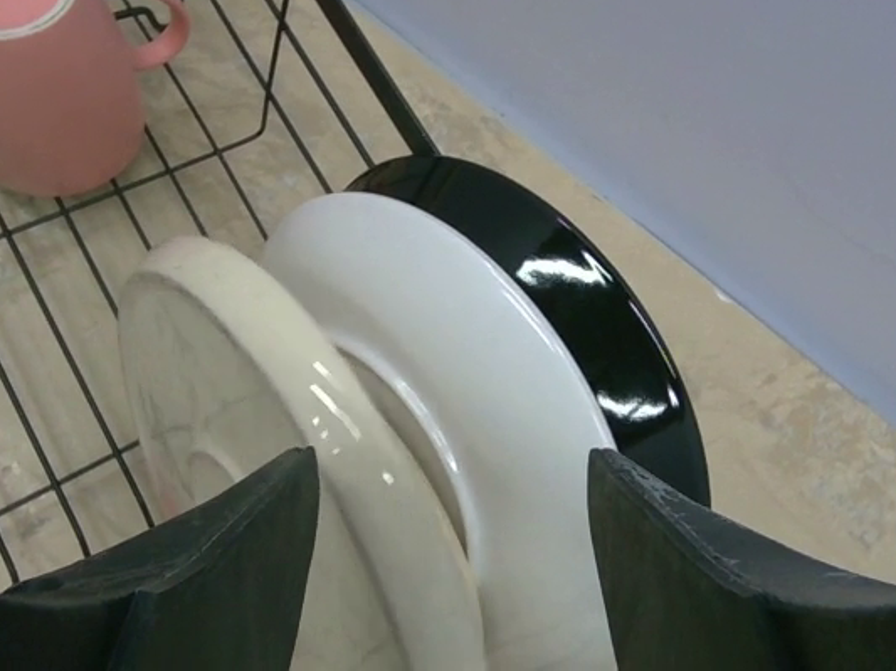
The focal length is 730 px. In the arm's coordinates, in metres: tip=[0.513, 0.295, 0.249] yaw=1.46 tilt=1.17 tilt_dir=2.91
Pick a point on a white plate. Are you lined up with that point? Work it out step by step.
White plate: pixel (417, 308)
Spot straight below the gripper: (324, 543)
Error right in the picture ~ 0.004 m
Error up in the picture ~ 0.053 m
Picture right, in the arm's axes = (cos(yaw), sin(yaw)) = (cos(1.46), sin(1.46)) = (0.111, 0.994)
Picture up, in the arm's axes = (-sin(yaw), cos(yaw)) = (-0.994, 0.111)
Move = error right * picture right + error up * picture up = 0.004 * (0.111, 0.994) + 0.053 * (-0.994, 0.111) = (-0.052, 0.010) m
Goal = tip + move = (0.513, 0.295) + (-0.052, 0.010) = (0.461, 0.305) m
Distance to move = sqrt((-0.052)**2 + 0.010**2) = 0.053 m
Lined up (within 0.02 m)? 0.053 >= 0.02, so no
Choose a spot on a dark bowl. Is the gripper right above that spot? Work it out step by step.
Dark bowl: pixel (463, 192)
Spot straight below the gripper: (324, 543)
Error right in the picture ~ 0.018 m
Error up in the picture ~ 0.093 m
Picture right, in the arm's axes = (cos(yaw), sin(yaw)) = (cos(1.46), sin(1.46)) = (0.111, 0.994)
Picture up, in the arm's axes = (-sin(yaw), cos(yaw)) = (-0.994, 0.111)
Move = error right * picture right + error up * picture up = 0.018 * (0.111, 0.994) + 0.093 * (-0.994, 0.111) = (-0.090, 0.028) m
Goal = tip + move = (0.513, 0.295) + (-0.090, 0.028) = (0.423, 0.323) m
Distance to move = sqrt((-0.090)**2 + 0.028**2) = 0.094 m
Lined up (within 0.02 m)? 0.094 >= 0.02, so no
